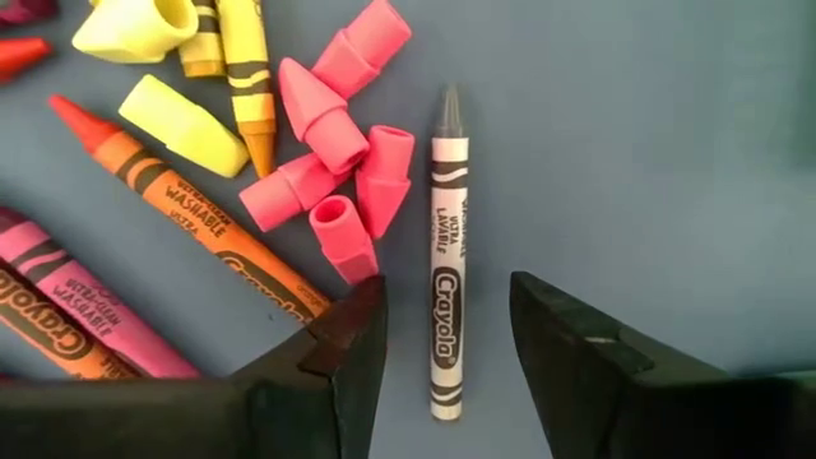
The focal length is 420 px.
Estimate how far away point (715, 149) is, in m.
0.110
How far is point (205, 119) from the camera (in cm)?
8.4
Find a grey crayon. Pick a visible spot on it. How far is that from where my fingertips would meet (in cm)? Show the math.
Where the fingertips would meet: at (445, 298), depth ≈ 10.9 cm
Grey crayon: at (445, 276), depth ≈ 10.2 cm
Ahead = object depth - fingertip depth = 10.2 - 10.9 = -0.7 cm
Right of the fingertips ≈ -0.1 cm
Down from the fingertips ≈ -0.7 cm
Distance = sqrt(ahead^2 + right^2 + down^2) = sqrt((-0.7)^2 + (-0.1)^2 + (-0.7)^2) = 1.0 cm
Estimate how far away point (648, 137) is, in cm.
10.6
